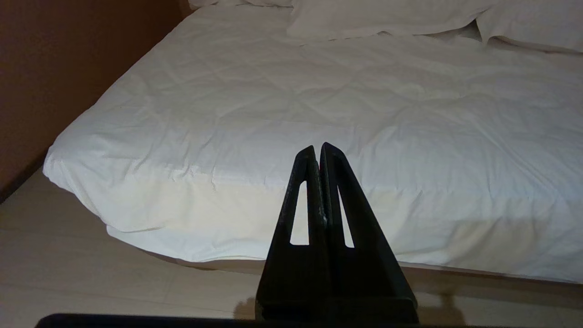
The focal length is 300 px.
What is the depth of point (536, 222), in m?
0.53
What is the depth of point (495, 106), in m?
0.67
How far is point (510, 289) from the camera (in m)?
0.91
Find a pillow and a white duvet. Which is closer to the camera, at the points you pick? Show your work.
Pillow: at (326, 19), depth ≈ 96.3 cm
White duvet: at (450, 114), depth ≈ 65.2 cm
Comparison: 65.2 < 96.3
Closer to the camera: white duvet
